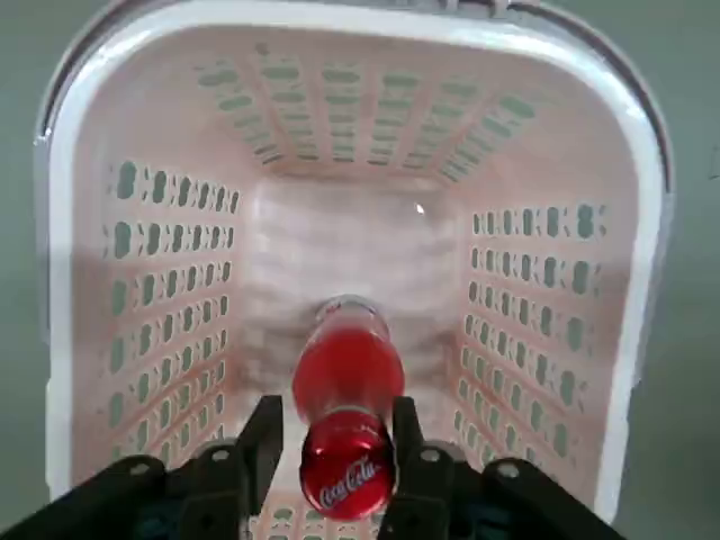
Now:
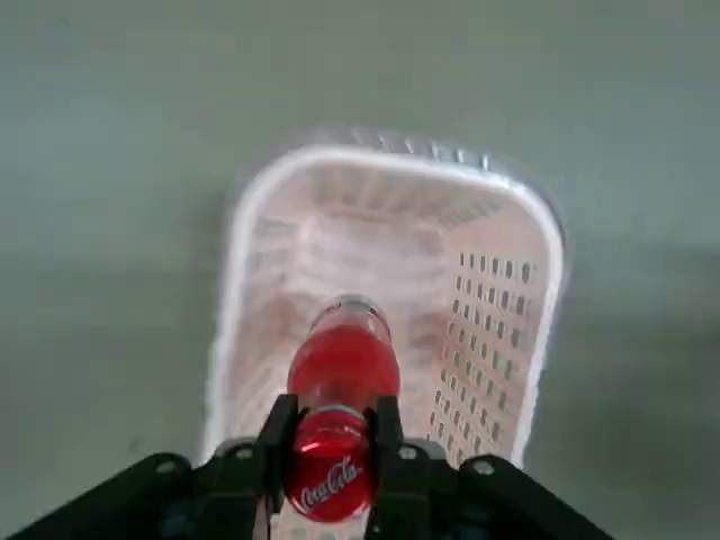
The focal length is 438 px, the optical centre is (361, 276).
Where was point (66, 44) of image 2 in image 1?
out of view
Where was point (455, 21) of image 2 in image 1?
out of view
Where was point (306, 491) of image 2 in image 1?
moved
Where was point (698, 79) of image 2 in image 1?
out of view
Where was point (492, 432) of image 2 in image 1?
hidden
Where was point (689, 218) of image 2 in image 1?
out of view
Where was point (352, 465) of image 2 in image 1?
moved
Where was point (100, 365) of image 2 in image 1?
out of view
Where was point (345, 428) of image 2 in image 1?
moved
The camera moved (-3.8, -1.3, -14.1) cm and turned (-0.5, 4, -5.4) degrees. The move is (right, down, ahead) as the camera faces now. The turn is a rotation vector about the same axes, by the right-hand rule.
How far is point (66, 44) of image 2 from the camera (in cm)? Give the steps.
Match in image 1: out of view, so can't triangulate
Depth ≈ 40.3 cm
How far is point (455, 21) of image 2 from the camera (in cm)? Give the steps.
Match in image 1: out of view, so can't triangulate
Depth ≈ 42.2 cm
